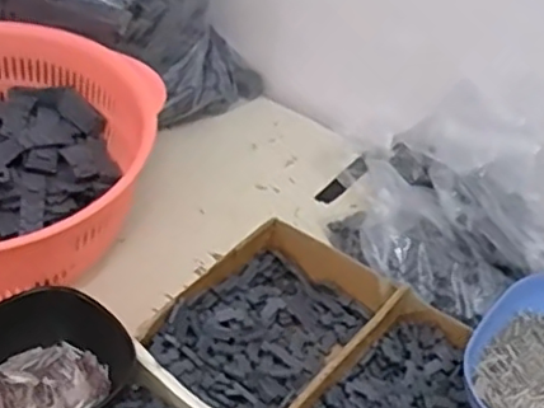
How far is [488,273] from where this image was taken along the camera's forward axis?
575 millimetres

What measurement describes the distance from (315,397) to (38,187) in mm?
280

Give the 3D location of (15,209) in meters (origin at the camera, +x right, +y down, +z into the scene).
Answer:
(-0.201, 0.004, 0.570)

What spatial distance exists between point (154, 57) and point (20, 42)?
0.11 meters

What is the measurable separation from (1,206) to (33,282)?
112 millimetres

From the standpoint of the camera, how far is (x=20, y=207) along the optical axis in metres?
0.57

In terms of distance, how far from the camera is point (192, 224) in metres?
0.62

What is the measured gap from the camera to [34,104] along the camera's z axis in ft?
1.99

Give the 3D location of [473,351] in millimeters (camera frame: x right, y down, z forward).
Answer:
(122, 91, 462)

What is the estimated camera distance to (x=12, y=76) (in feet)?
2.08

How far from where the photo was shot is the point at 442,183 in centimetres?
59.0

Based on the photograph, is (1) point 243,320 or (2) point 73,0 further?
(2) point 73,0

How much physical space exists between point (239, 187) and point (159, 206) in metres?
0.08

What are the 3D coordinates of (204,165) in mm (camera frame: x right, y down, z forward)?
(-62, -33, 676)

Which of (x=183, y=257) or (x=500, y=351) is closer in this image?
(x=500, y=351)

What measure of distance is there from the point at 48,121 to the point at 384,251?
285 millimetres

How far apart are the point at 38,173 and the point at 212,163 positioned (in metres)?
0.17

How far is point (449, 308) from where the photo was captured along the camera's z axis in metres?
0.55

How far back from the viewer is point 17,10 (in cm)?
61.3

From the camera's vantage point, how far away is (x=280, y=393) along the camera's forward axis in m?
0.47

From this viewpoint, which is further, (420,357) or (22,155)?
(22,155)
